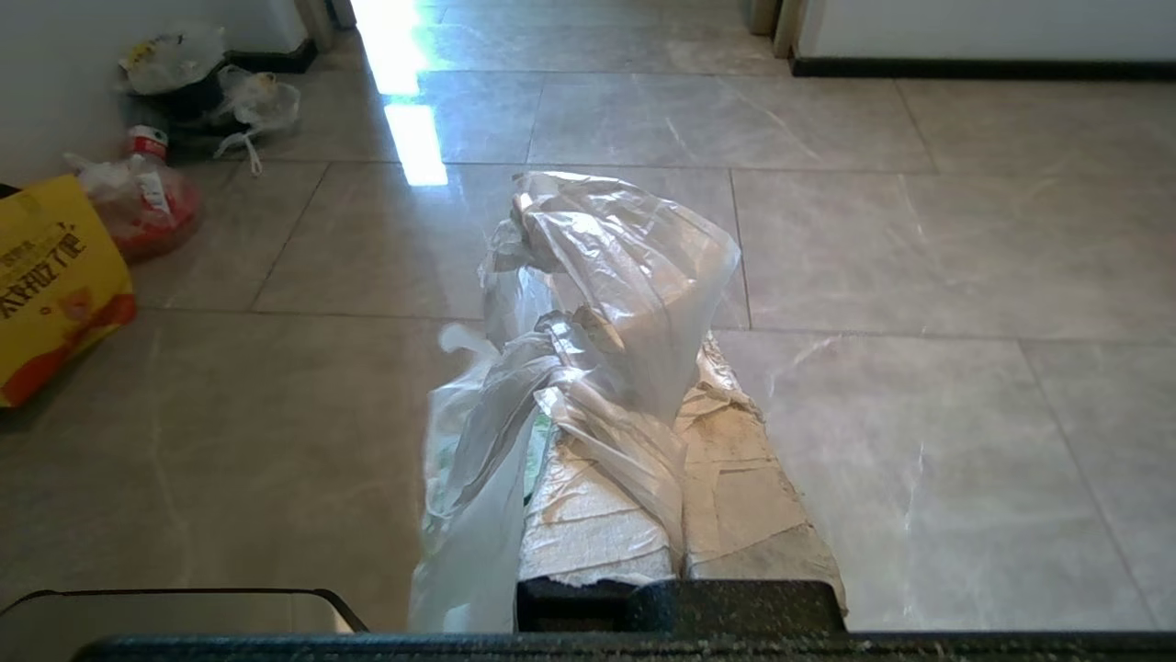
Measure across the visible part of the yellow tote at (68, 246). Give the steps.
Actual span ≈ 27.6 cm
Edges: (68, 174), (68, 362)
Span in the image = 362 - 174 = 188 px
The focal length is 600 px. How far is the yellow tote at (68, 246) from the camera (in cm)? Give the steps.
Depth = focal length * actual span / span in the image = 600 * 27.6 / 188 = 88.1 cm
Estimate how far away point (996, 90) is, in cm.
135.4
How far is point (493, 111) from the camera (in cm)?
133.9
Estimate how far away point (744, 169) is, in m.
1.184
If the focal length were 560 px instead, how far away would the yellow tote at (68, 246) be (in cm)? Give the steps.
Depth = focal length * actual span / span in the image = 560 * 27.6 / 188 = 82.2 cm
